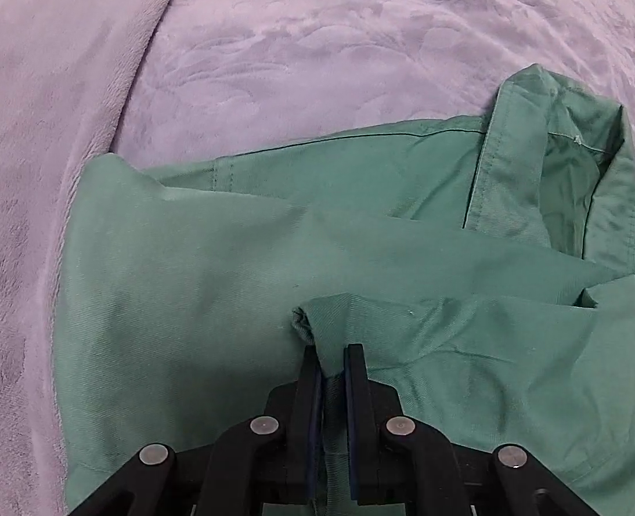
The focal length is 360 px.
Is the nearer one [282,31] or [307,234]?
[307,234]

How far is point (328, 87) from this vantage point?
0.17 metres

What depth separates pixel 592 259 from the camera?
0.18m

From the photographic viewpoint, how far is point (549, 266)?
16.2 centimetres

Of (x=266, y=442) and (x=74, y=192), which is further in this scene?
(x=74, y=192)

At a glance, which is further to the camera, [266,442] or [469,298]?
[469,298]

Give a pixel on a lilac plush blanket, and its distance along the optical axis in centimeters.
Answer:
(273, 11), 18.3 centimeters

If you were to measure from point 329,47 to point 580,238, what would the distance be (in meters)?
0.20

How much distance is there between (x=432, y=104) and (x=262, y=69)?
9.6 centimetres

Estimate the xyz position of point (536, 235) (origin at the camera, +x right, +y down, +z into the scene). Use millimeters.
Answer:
(119, -12, 169)

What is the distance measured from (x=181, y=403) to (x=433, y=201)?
141 millimetres

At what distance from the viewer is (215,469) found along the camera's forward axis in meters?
0.06

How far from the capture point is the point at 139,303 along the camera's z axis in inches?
4.59

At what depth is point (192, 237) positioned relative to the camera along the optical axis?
129 millimetres

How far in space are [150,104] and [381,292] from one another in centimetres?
14.9

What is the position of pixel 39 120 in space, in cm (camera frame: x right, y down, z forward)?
(-14.0, -6.9, 12.9)

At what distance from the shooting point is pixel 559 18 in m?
0.23

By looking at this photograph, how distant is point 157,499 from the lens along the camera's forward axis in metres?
0.05

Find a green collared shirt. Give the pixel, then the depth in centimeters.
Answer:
(227, 273), 13.3 centimeters
